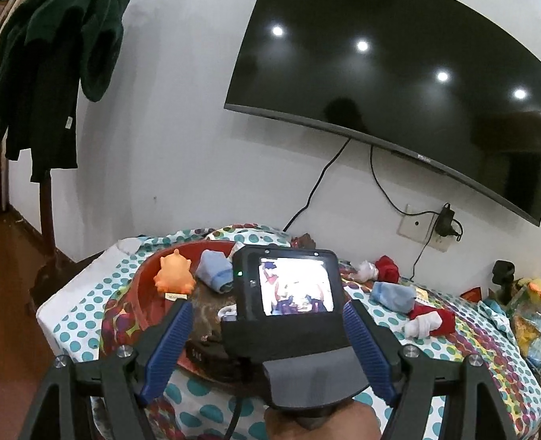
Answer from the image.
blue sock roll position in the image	[393, 295]
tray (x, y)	[144, 289]
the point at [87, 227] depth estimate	91.0 cm
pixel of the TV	[391, 78]
